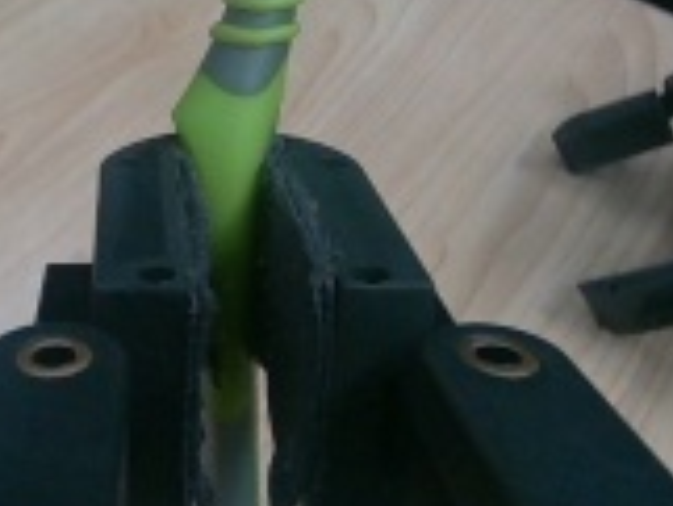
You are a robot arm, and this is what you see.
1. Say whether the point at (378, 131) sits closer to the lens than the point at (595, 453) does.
No
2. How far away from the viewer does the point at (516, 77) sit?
16.6 inches
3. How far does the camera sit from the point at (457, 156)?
14.8 inches
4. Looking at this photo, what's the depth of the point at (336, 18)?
16.5 inches
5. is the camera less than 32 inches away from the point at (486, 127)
Yes
